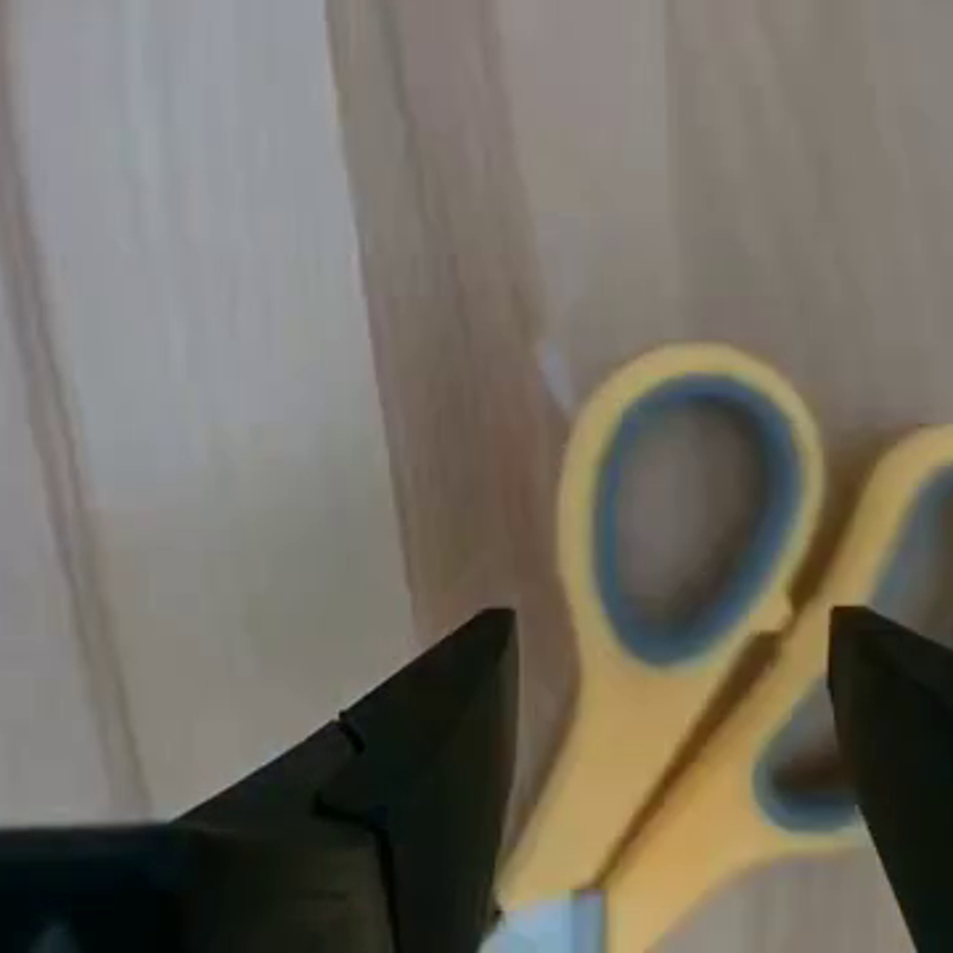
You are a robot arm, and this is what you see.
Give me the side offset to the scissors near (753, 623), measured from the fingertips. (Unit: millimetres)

Right by 16 mm.

